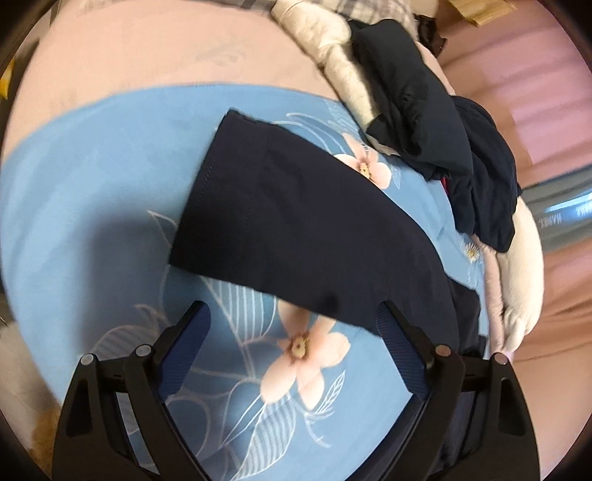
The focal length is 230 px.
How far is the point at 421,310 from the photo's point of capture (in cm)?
21.4

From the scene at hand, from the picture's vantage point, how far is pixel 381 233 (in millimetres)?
190

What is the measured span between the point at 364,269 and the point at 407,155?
17.1 cm

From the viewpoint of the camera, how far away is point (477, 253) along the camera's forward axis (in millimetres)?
503

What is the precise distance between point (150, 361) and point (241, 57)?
271mm

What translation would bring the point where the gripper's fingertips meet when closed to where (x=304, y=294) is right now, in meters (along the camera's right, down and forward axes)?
(0.005, -0.001, 0.012)

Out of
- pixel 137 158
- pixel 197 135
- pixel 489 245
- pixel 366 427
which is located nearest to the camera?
pixel 137 158

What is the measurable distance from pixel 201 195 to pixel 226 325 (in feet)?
0.243

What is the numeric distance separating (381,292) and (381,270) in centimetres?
1.8

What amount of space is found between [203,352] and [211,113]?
0.165 m

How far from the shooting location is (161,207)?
113mm

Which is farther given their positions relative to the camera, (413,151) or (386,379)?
(413,151)

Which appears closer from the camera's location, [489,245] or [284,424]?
[284,424]

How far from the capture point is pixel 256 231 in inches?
4.68

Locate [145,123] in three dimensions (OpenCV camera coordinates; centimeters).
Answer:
(-10.2, -8.0, 11.2)

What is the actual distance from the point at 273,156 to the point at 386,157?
0.208m

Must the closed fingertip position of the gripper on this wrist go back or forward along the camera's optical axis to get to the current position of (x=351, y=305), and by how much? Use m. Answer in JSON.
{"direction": "forward", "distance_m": 0.033}

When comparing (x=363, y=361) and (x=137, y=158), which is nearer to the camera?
(x=137, y=158)

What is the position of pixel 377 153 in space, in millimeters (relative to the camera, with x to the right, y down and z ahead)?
(105, -115, 267)

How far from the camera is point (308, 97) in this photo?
0.226 metres

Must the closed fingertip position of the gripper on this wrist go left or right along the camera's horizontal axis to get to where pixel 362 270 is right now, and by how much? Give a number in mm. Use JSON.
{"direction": "right", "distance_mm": 51}

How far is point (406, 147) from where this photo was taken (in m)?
0.236

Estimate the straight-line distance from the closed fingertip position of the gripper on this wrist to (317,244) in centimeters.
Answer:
3.8

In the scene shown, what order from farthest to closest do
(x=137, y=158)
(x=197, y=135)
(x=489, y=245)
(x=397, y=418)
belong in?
1. (x=489, y=245)
2. (x=397, y=418)
3. (x=197, y=135)
4. (x=137, y=158)

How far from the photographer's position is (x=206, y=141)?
0.457ft

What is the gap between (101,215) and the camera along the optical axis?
0.090 meters

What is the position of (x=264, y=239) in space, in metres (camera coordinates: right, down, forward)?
(-0.017, -0.001, 0.121)
